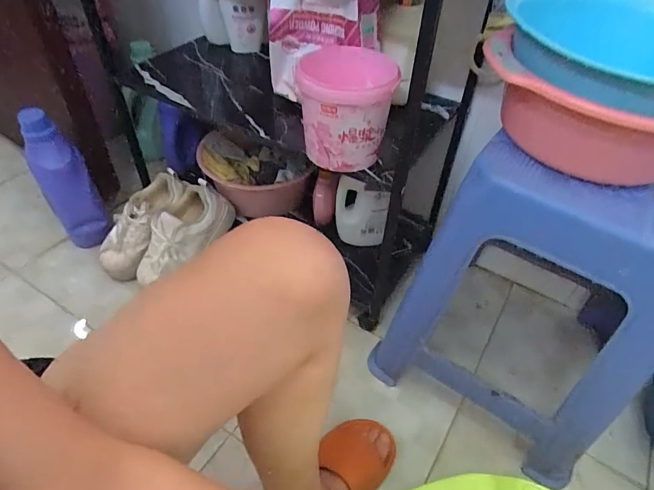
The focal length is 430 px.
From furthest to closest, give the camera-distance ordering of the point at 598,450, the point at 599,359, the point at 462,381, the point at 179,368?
1. the point at 598,450
2. the point at 462,381
3. the point at 599,359
4. the point at 179,368

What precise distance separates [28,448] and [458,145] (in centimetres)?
79.3

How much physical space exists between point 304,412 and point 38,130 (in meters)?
0.747

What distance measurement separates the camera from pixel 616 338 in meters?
0.491

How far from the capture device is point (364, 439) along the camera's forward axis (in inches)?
25.79

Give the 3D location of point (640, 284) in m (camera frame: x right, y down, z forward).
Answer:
(0.331, 0.042, 0.442)

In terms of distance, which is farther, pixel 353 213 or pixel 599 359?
pixel 353 213

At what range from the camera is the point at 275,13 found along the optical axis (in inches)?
25.80

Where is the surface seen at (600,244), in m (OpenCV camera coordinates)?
(0.289, 0.000, 0.444)

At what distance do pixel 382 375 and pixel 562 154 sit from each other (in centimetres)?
45.7

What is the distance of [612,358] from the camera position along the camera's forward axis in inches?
19.99

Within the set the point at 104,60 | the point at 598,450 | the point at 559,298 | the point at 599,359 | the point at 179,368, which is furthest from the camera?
the point at 559,298

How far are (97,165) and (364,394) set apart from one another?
779 millimetres

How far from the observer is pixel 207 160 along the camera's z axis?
89.6 cm

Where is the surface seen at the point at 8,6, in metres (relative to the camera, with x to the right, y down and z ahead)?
(-0.573, -0.430, 0.781)

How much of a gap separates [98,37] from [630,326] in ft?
3.094

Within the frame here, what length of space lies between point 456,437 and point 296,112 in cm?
62.1

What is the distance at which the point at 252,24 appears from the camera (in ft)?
2.721

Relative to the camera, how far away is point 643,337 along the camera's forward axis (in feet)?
1.560

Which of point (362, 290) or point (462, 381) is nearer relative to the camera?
point (462, 381)

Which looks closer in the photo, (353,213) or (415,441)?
(415,441)

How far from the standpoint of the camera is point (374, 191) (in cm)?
79.8

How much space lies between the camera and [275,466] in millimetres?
454
